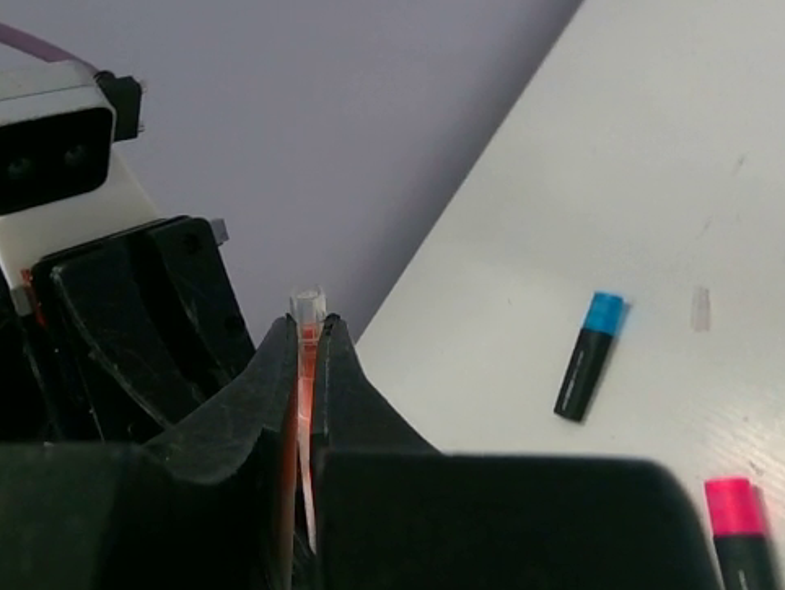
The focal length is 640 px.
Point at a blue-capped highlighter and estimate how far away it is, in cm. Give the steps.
Position in the image: (603, 321)
Opposite edges: (566, 418), (612, 295)
Size in the image = sqrt((612 - 566)^2 + (418 - 295)^2) = 131 px
True size ≈ 10.4 cm
Depth = focal length * true size / size in the image = 640 * 10.4 / 131 = 50.8 cm
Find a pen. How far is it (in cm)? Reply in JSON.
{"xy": [736, 519], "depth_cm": 37.0}
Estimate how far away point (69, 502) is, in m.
0.03
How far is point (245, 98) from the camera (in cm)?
68.5
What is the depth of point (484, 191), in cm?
71.9
